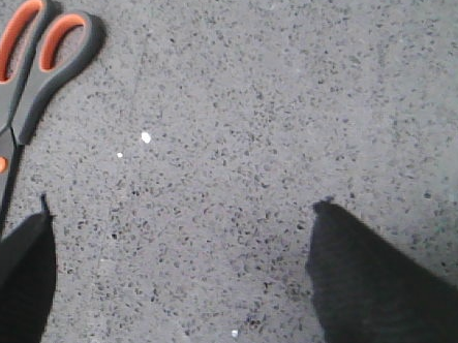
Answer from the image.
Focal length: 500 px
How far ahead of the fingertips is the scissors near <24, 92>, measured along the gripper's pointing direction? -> Estimated 21 centimetres.
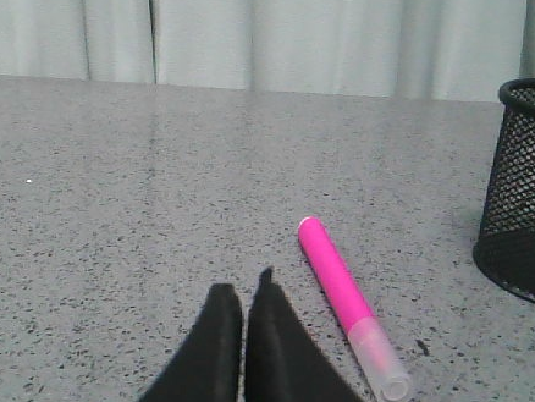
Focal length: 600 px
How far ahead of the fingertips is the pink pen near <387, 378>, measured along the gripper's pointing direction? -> Estimated 9 centimetres.
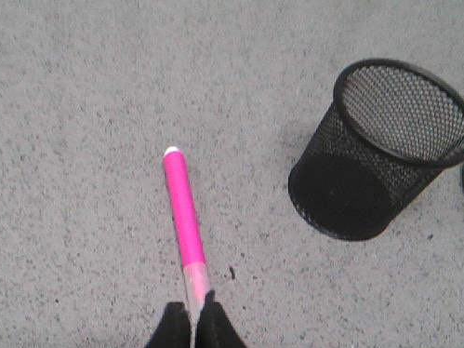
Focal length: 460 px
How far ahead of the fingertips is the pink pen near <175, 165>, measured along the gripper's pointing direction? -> Estimated 22 centimetres.
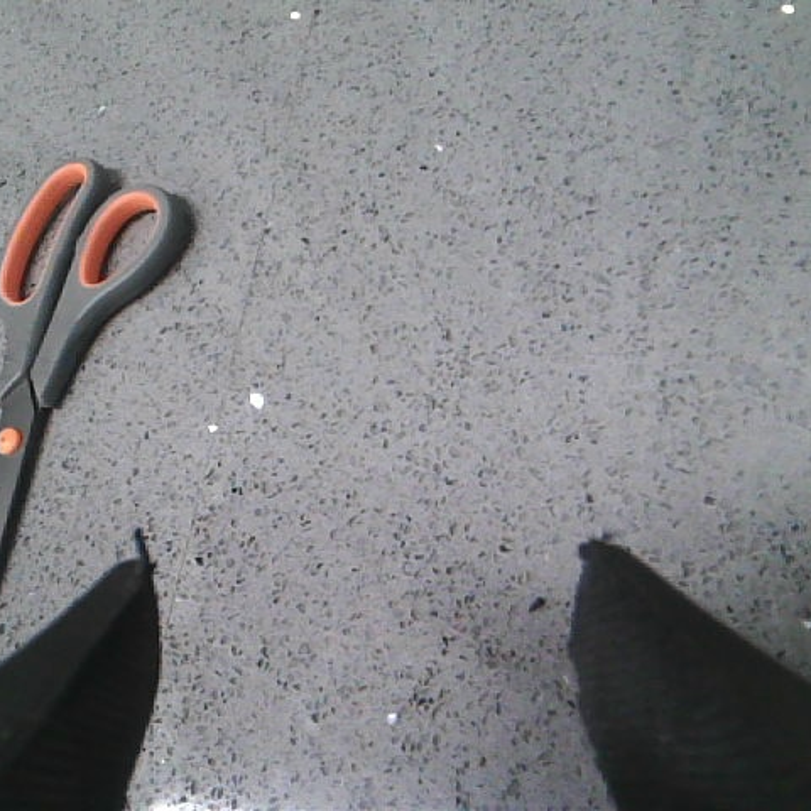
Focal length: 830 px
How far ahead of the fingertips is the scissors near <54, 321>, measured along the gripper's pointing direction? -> Estimated 20 centimetres.
